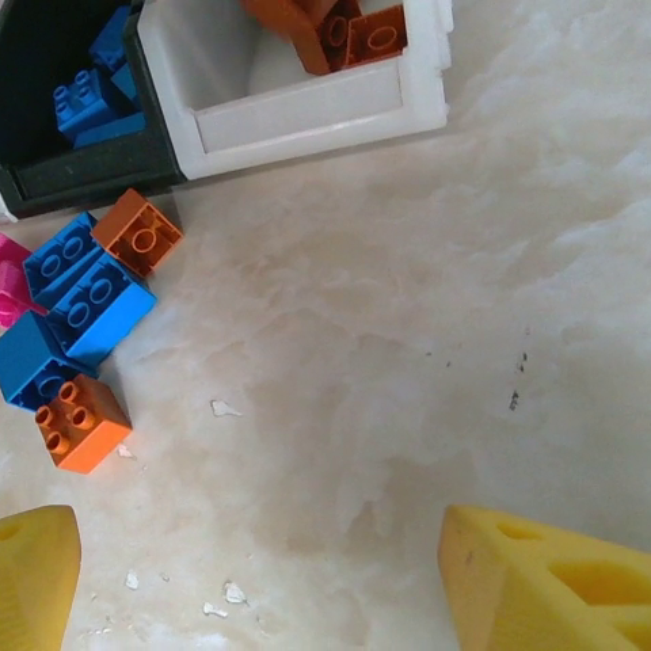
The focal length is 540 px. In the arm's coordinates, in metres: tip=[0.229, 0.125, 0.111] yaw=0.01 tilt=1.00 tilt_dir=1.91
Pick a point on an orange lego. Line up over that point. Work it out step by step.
Orange lego: at (83, 423)
Spot straight below the gripper: (399, 564)
Error right in the image ≈ -0.122 m
Error up in the image ≈ 0.058 m
Image right, in the arm's axes = (cos(yaw), sin(yaw)) = (cos(0.01), sin(0.01)) = (1.000, 0.010)
Image up, in the arm's axes = (-sin(yaw), cos(yaw)) = (-0.010, 1.000)
Move = error right × image right + error up × image up = -0.122 × (1.000, 0.010) + 0.058 × (-0.010, 1.000) = (-0.123, 0.057) m
New position = tip + move = (0.229, 0.125) + (-0.123, 0.057) = (0.106, 0.182) m
Distance to move = √((-0.123)² + 0.057²) = 0.136 m
Lined up to begin with (within 0.02 m)? 0.136 ≥ 0.02, so no
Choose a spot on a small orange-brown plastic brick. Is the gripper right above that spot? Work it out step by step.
Small orange-brown plastic brick: at (379, 34)
Spot straight below the gripper: (399, 564)
Error right in the image ≈ 0.025 m (measured parallel to the ground, though from here the point appears left of the landing spot)
Error up in the image ≈ 0.219 m
Image right, in the arm's axes = (cos(yaw), sin(yaw)) = (cos(0.01), sin(0.01)) = (1.000, 0.010)
Image up, in the arm's axes = (-sin(yaw), cos(yaw)) = (-0.010, 1.000)
Move = error right × image right + error up × image up = 0.025 × (1.000, 0.010) + 0.219 × (-0.010, 1.000) = (0.023, 0.219) m
New position = tip + move = (0.229, 0.125) + (0.023, 0.219) = (0.252, 0.344) m
Distance to move = √(0.023² + 0.219²) = 0.220 m
Lined up (within 0.02 m)? 0.220 ≥ 0.02, so no
